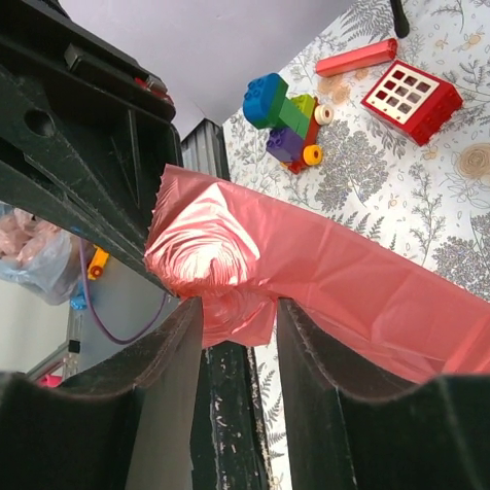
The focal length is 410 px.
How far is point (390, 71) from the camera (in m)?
0.49
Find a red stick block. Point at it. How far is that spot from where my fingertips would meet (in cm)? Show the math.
Where the fingertips would meet: pixel (239, 303), depth ≈ 14.9 cm
Red stick block: pixel (381, 51), depth ≈ 52.9 cm
Forward = object depth - fingertip depth = 52.9 - 14.9 = 38.0 cm
Right of the fingertips ≈ 18.3 cm
Down from the fingertips ≈ -28.2 cm
Straight-line distance = √(forward² + right² + down²) = √(38.0² + 18.3² + (-28.2)²) = 50.7 cm
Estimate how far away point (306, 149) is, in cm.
55.9
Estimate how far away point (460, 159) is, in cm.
42.3
